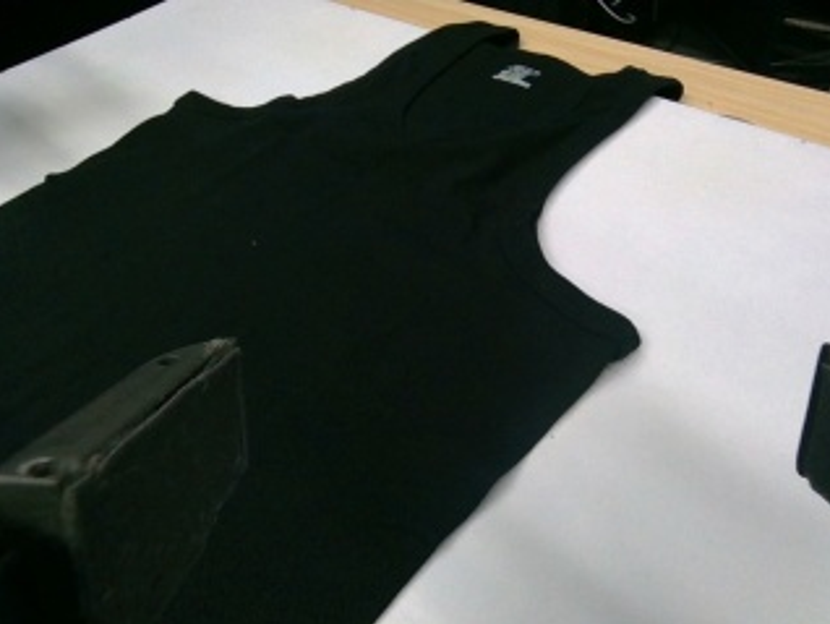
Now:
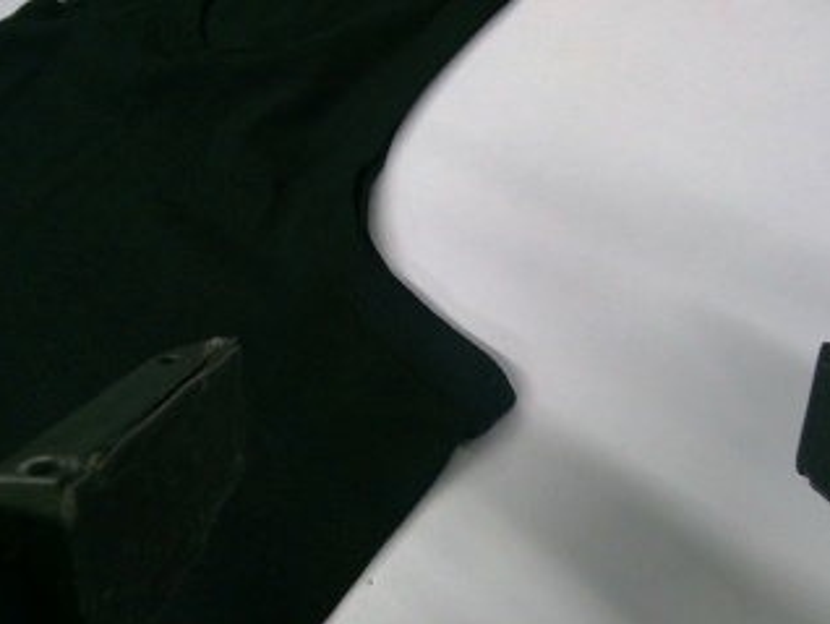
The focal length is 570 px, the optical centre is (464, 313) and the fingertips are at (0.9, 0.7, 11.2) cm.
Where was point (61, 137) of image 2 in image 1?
[309, 179]
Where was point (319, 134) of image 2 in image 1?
[500, 191]
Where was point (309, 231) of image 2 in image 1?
[499, 243]
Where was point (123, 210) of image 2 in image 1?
[361, 225]
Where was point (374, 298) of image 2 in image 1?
[546, 282]
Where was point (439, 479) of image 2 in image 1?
[594, 383]
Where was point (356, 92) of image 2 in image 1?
[522, 169]
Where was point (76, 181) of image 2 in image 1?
[325, 206]
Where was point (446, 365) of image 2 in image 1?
[597, 320]
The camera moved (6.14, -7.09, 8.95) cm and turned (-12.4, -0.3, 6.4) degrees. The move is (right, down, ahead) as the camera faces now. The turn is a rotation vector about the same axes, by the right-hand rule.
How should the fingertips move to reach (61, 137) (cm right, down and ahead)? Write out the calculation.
In image 1: (309, 179)
Lens distortion: small
Without the rotation = (309, 179) rotated by (12.4, 0.3, -6.4) degrees = (278, 60)
Shift in x = 278 - 61 = 217 px
Pixels from centre = 278 - 464 = -186 px
Depth = (focal length × move right - pixels from centre × move ahead) / shift = (570 × 6.14 - (-186) × 8.95) / 217 = (3499.8 - (-1664.7)) / 217 = 5164.5 / 217 = 23.8 cm
Right of the camera ≈ -17.0 cm
Down from the camera ≈ -7.4 cm
From the fingertips = (right, down, depth) - fingertips = (-17.0, -7.4, 23.8) - (0.9, 0.7, 11.2) = (-17.9, -8.1, 12.6) cm
Between the fingers? no
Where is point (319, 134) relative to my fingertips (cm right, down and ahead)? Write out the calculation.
In image 1: (500, 191)
Lens distortion: small
Without the rotation = (500, 191) rotated by (12.4, 0.3, -6.4) degrees = (484, 50)
Shift in x = 484 - 319 = 165 px
Pixels from centre = 484 - 464 = 20 px
Depth = (focal length × move right - pixels from centre × move ahead) / shift = (570 × 6.14 - 20 × 8.95) / 165 = (3499.8 - 179) / 165 = 3320.8 / 165 = 20.1 cm
Right of the camera = (x - centre x) × depth / focal length = (319 - 464) × 20.1 / 570 = -5.1 cm
Down from the camera = (y - centre y) × depth / focal length = (134 - 313) × 20.1 / 570 = -6.3 cm
From the fingertips = (right, down, depth) - fingertips = (-5.1, -6.3, 20.1) - (0.9, 0.7, 11.2) = (-6.0, -7.0, 8.9) cm
Between the fingers? no
